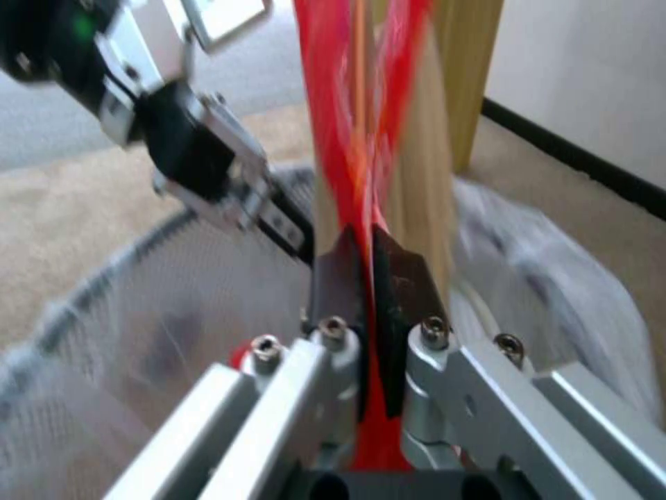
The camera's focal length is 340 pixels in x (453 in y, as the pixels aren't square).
From the camera's viewpoint, is point (646, 150) closer in than point (192, 105)? Answer: no
What's the distance between point (646, 150) and point (597, 65)? Tell me briefly. Answer: Looks like 22.2 cm.
please estimate depth for point (597, 65)
Tell me briefly. Answer: It's roughly 96.2 cm from the lens.
Give me the range from the camera to point (615, 142). Tell me briefly. Answer: Roughly 96.4 cm from the viewpoint.
Need depth of point (626, 54) from the camera. Tell me briefly. Answer: Its depth is about 89.8 cm.
